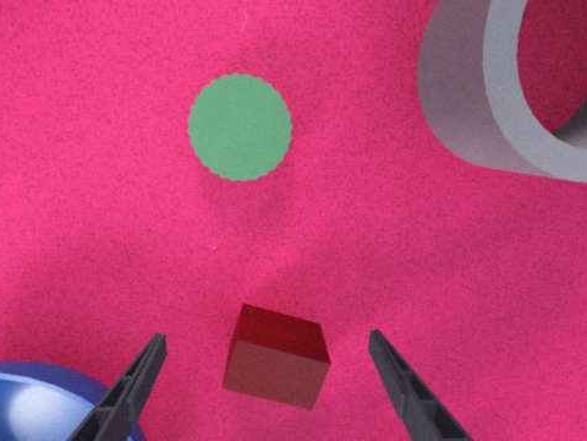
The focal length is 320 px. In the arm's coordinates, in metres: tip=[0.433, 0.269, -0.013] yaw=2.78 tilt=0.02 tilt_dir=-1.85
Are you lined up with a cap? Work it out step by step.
Cap: at (240, 126)
Where the gripper would land: (268, 315)
Error right in the picture: about -0.013 m
Error up in the picture: about 0.101 m
Picture right, in the arm's axes = (cos(yaw), sin(yaw)) = (cos(2.78), sin(2.78)) = (-0.935, 0.354)
Picture up, in the arm's axes = (-sin(yaw), cos(yaw)) = (-0.354, -0.935)
Move = error right * picture right + error up * picture up = -0.013 * (-0.935, 0.354) + 0.101 * (-0.354, -0.935) = (-0.024, -0.099) m
Goal = tip + move = (0.433, 0.269) + (-0.024, -0.099) = (0.409, 0.170) m
Distance to move = sqrt((-0.024)^2 + (-0.099)^2) = 0.102 m
Lined up (within 0.02 m)? 0.102 >= 0.02, so no
